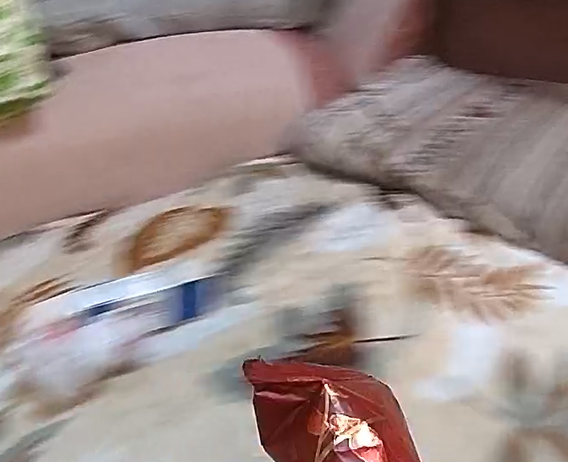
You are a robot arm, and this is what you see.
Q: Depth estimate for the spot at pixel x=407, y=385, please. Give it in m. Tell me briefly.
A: The camera sees the spot at pixel x=407, y=385 at a depth of 0.330 meters.
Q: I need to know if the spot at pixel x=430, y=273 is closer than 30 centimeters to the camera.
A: no
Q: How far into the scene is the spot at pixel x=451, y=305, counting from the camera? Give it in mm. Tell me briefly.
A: From where the picture was taken, the spot at pixel x=451, y=305 is about 416 millimeters away.
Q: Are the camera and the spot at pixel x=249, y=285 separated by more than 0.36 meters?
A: yes
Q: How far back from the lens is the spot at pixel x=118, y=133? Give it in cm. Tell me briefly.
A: In this image, the depth of the spot at pixel x=118, y=133 is roughly 66.2 centimeters.
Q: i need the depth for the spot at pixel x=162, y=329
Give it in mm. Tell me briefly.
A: The z-distance from the camera to the spot at pixel x=162, y=329 is 383 millimeters.
